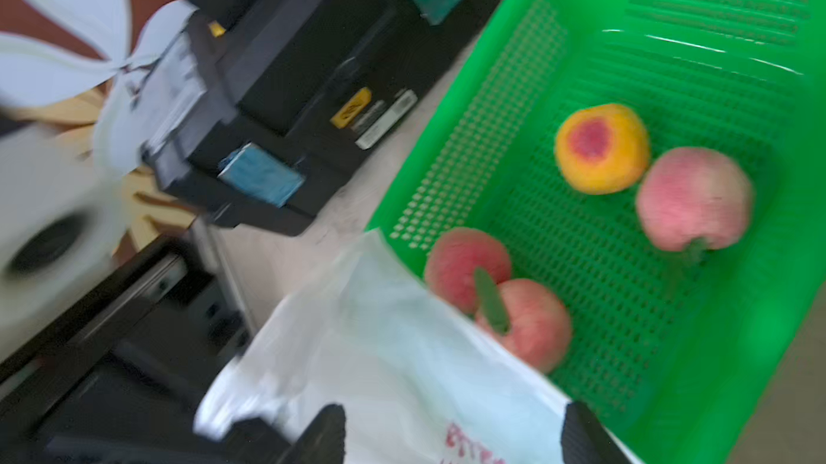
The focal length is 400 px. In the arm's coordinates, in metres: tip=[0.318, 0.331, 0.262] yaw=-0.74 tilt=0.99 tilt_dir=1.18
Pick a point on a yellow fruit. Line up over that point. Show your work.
Yellow fruit: pixel (602, 136)
Spot straight below the gripper: (606, 410)
Gap right in the picture ≈ 0.032 m
Gap up in the picture ≈ 0.170 m
Picture right, in the arm's axes = (cos(yaw), sin(yaw)) = (cos(-0.74), sin(-0.74)) = (0.738, -0.674)
Picture up, in the arm's axes = (-sin(yaw), cos(yaw)) = (0.674, 0.738)
Move = gap right * picture right + gap up * picture up = 0.032 * (0.738, -0.674) + 0.170 * (0.674, 0.738) = (0.138, 0.104) m
New position = tip + move = (0.318, 0.331) + (0.138, 0.104) = (0.456, 0.435) m
Distance to move = sqrt(0.138^2 + 0.104^2) = 0.173 m
Lined up before moving (within 0.02 m)? 0.173 >= 0.02, so no
